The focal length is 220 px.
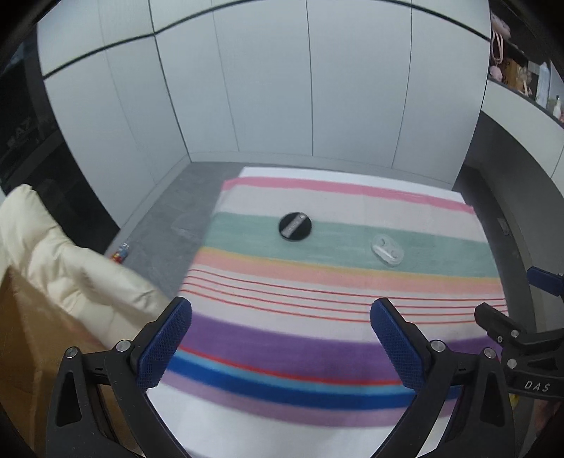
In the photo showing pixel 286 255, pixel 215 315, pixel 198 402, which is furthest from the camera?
pixel 286 255

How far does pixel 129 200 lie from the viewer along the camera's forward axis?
39.40 inches

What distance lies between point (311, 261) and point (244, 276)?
100mm

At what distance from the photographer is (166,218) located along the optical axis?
1091 millimetres

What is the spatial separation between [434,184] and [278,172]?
1128 mm

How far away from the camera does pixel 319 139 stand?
109.8 centimetres

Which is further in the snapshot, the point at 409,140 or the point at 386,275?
the point at 409,140

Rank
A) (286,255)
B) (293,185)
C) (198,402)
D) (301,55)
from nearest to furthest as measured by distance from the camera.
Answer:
(198,402), (286,255), (293,185), (301,55)

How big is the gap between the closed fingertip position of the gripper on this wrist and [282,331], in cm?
14.7

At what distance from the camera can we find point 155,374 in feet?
0.210

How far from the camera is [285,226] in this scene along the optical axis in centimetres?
34.7

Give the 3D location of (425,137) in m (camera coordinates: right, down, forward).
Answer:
(0.763, -0.531, 0.862)

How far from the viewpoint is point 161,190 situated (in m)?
1.244

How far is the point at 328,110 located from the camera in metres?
0.946

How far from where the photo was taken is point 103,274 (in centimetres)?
24.2

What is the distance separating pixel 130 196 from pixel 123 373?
1.271 meters

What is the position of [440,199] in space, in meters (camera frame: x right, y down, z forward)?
(0.355, -0.084, 0.379)

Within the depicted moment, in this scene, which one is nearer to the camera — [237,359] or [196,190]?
[237,359]

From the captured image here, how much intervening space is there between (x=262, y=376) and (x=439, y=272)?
30.4 centimetres

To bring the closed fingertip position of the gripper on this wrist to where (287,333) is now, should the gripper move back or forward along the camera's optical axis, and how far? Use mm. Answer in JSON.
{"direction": "forward", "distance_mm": 120}

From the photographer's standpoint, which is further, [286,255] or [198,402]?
[286,255]

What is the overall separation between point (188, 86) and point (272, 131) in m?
0.605

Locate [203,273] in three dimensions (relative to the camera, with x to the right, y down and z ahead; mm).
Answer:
(-117, 53, 311)

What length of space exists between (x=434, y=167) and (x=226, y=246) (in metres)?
1.233

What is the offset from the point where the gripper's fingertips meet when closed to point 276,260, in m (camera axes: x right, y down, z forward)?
(-0.006, -0.001, 0.190)

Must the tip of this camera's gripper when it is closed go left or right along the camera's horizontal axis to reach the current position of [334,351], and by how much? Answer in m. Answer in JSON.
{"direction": "right", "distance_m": 0.066}

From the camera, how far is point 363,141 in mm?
1022
